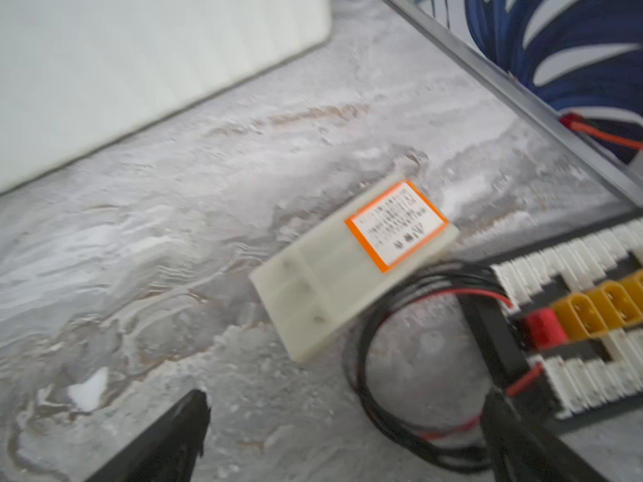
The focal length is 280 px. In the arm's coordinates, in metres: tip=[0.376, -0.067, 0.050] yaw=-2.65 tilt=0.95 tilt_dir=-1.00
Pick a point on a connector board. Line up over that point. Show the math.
Connector board: at (637, 305)
Where the gripper would land: (358, 406)
Error right in the picture ≈ 0.118 m
Error up in the picture ≈ 0.036 m
Picture right, in the arm's axes = (cos(yaw), sin(yaw)) = (cos(-2.65), sin(-2.65)) = (-0.882, -0.472)
Picture up, in the arm's axes = (-sin(yaw), cos(yaw)) = (0.472, -0.882)
Move = error right · picture right + error up · picture up = 0.118 · (-0.882, -0.472) + 0.036 · (0.472, -0.882) = (-0.087, -0.087) m
Goal = tip + move = (0.376, -0.067) + (-0.087, -0.087) = (0.289, -0.154) m
Distance to move = √((-0.087)² + (-0.087)²) = 0.123 m
Lined up already (within 0.02 m)? 0.123 ≥ 0.02, so no
